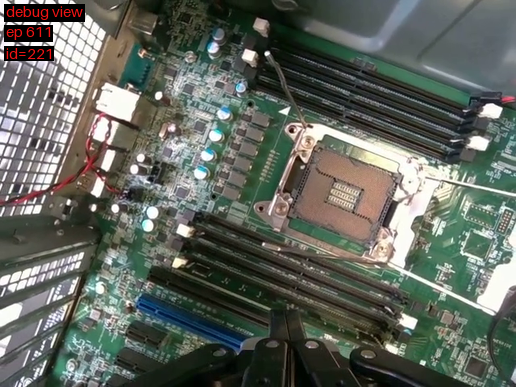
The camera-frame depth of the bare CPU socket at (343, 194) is 209 millimetres.
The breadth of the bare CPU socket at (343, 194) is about 59 millimetres.
